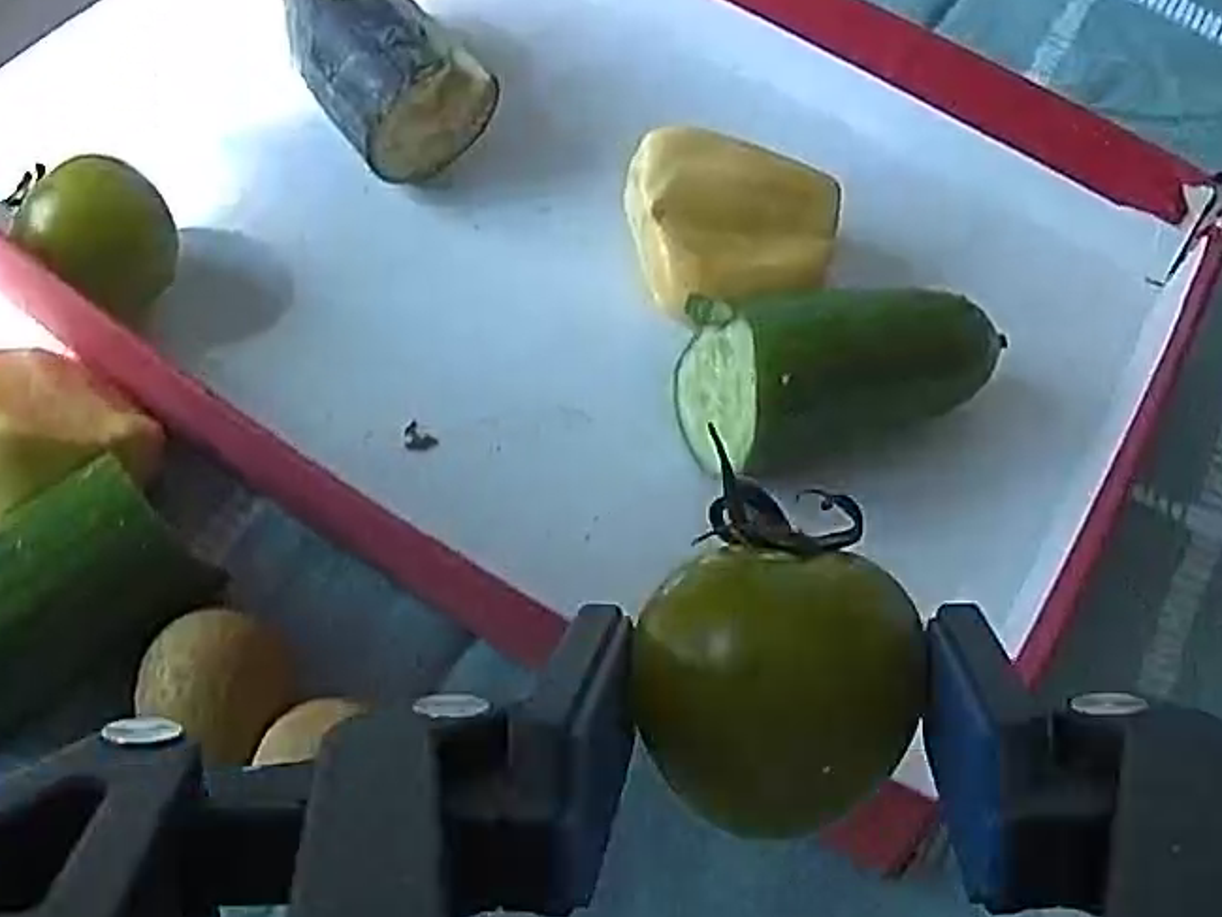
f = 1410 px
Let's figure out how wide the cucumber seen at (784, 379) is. 3.2 centimeters
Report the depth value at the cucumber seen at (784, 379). 27.3 centimeters
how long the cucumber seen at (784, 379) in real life 6.9 centimeters
